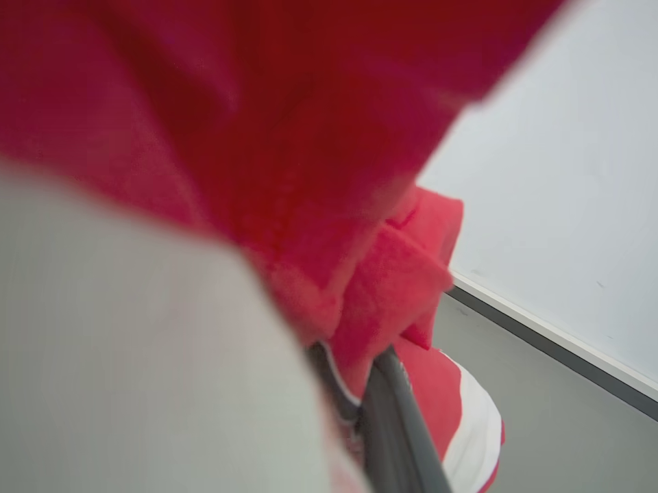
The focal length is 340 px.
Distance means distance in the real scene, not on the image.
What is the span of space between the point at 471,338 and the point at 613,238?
30.5cm

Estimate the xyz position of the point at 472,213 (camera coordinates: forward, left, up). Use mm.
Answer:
(676, -295, 68)

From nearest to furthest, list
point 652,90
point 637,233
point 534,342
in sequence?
point 652,90, point 637,233, point 534,342

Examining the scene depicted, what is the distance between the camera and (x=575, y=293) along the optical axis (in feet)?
1.836

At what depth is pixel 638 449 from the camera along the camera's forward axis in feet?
1.429

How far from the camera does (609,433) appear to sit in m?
0.463

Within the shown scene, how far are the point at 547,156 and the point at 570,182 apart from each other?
5.5 centimetres

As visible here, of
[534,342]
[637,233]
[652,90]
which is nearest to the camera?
[652,90]

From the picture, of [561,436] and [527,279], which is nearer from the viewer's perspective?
[561,436]

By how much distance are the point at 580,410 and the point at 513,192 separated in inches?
15.42

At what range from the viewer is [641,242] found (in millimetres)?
449

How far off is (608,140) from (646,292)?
0.240m

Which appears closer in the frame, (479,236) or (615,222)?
(615,222)

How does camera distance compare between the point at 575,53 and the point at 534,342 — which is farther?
the point at 534,342

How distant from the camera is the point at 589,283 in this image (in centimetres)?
53.4

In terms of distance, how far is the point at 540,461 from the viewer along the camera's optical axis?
44.9 cm

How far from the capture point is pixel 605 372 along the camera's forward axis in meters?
0.547

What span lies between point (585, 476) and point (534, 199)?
1.441ft

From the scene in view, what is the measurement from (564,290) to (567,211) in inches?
6.06

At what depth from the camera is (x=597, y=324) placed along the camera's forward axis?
0.544 m

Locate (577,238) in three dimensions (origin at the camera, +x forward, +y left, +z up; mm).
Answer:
(523, -410, 14)

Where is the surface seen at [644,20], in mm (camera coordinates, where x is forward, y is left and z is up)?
(367, -369, 268)

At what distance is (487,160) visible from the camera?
608 mm
